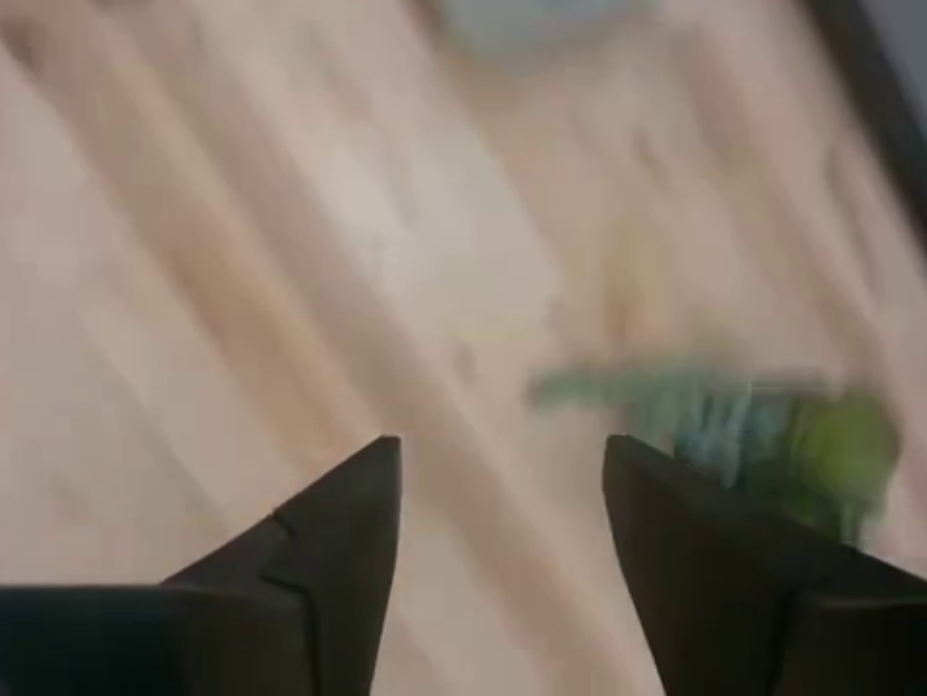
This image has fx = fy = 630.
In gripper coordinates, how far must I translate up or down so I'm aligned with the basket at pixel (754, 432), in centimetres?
8.6 down
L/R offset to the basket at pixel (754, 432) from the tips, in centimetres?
13.8 right
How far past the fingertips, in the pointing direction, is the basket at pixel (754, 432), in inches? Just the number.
6.7
